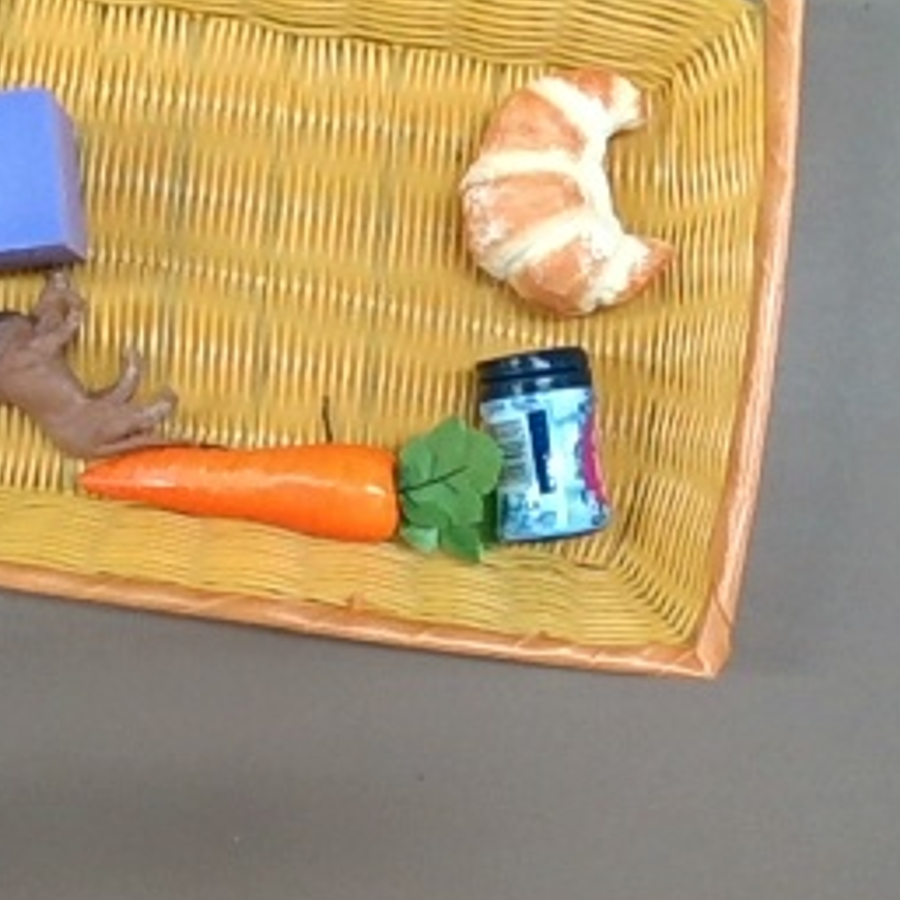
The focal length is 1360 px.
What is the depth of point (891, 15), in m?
0.587
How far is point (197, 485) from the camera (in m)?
0.594
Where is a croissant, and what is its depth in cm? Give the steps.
Position in the image: (544, 225)
Edge pixels: (537, 81), (582, 311)
Apparent size = sqrt((582 - 537)**2 + (311 - 81)**2) = 234 px
Actual size ~ 9.6 cm
Depth = focal length * actual size / apparent size = 1360 * 9.6 / 234 = 55.8 cm
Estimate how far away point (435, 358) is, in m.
0.607
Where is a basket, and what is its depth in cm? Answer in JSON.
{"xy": [278, 61], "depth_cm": 59.4}
